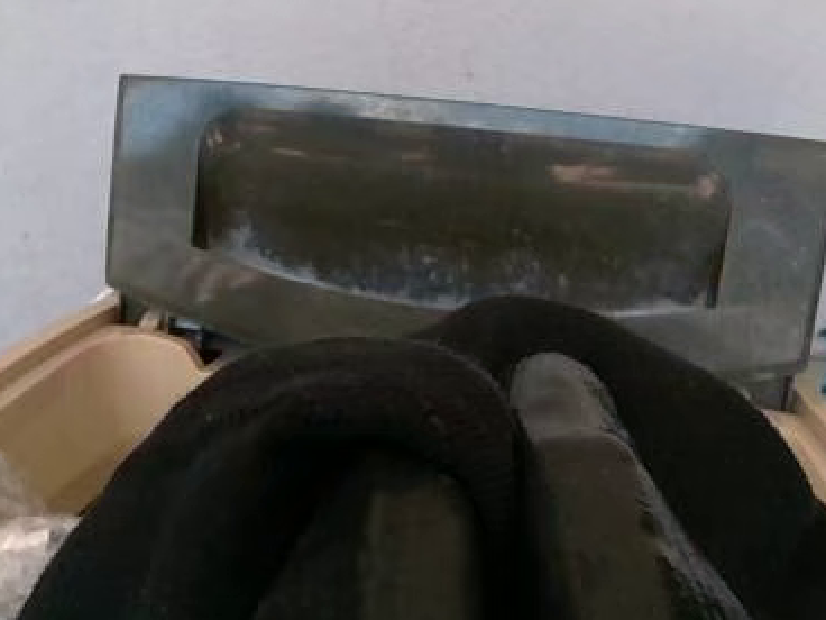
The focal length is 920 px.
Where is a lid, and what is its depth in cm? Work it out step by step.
Pixel: (279, 210)
Endpoints: (113, 195), (820, 272)
Apparent size = sqrt((820 - 113)^2 + (272 - 195)^2) = 711 px
Physical size: about 42.9 cm
Distance = focal length * physical size / apparent size = 920 * 42.9 / 711 = 55.5 cm
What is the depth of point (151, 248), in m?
0.587
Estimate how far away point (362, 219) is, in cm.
56.0
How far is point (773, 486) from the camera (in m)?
0.123
